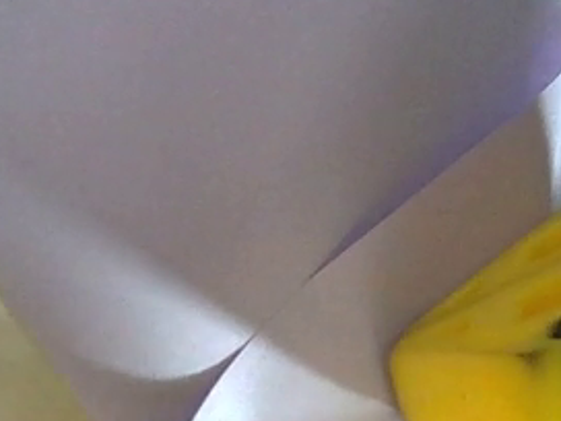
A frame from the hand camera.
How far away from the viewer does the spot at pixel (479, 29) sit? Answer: 127 millimetres.
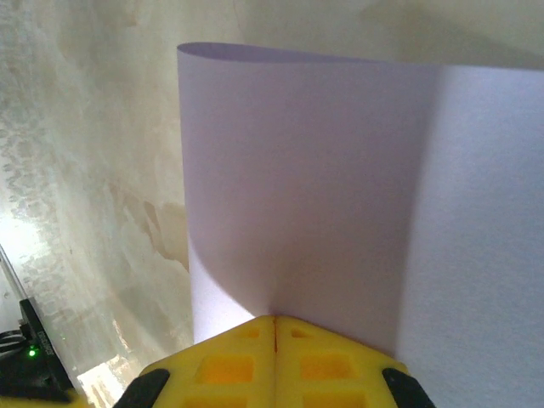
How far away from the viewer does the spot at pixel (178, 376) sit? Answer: 61 millimetres.
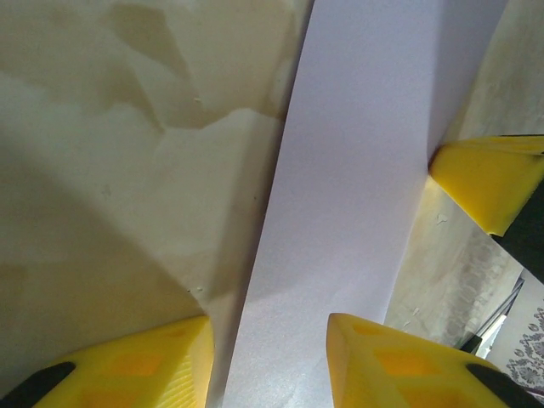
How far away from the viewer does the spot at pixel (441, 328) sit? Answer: 292 millimetres.
